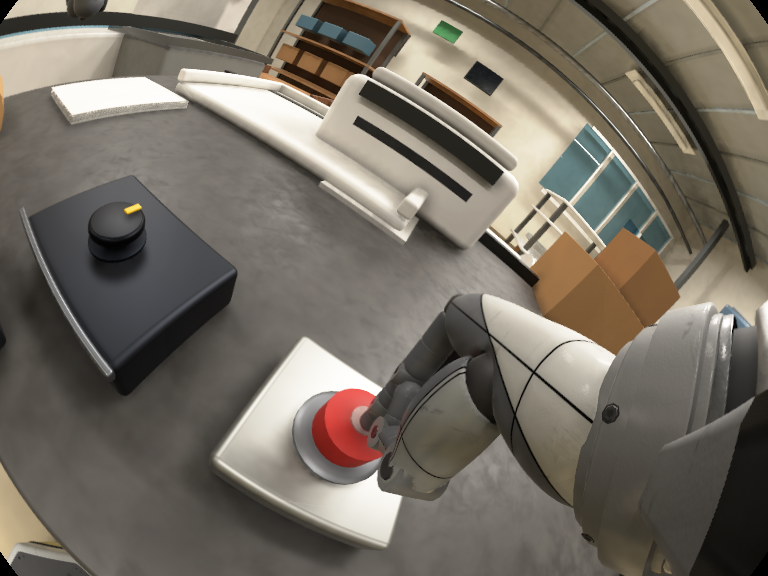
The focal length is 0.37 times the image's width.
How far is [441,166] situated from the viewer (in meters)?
0.699

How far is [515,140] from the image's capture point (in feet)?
16.177

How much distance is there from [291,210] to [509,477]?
56.1 cm

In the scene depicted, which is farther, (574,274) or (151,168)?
(574,274)

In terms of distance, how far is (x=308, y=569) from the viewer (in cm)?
13.5

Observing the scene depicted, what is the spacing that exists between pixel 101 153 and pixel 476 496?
0.780 meters

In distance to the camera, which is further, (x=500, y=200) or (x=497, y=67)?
(x=497, y=67)

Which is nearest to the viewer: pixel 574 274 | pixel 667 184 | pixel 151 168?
pixel 151 168

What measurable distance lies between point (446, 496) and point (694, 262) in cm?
677.5

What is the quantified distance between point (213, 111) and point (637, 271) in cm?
148.8

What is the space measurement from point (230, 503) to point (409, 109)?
0.811 m

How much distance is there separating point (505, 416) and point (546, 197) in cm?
414.7

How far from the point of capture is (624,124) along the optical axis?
3.841 metres

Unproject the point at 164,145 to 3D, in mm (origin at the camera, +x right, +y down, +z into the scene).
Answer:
(-436, -283, 386)

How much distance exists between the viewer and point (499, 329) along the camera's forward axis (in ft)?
0.278

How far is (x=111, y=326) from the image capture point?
13.4 cm

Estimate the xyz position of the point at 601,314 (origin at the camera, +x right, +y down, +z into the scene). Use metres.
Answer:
(0.814, 0.099, 0.829)

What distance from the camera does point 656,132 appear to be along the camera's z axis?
3157mm

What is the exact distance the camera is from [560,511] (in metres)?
0.295

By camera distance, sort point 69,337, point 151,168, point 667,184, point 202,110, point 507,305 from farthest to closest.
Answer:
point 667,184, point 202,110, point 151,168, point 69,337, point 507,305

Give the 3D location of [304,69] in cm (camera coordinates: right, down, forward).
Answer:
(-119.1, -327.3, 319.7)

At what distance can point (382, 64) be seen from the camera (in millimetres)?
3231

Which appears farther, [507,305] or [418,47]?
[418,47]
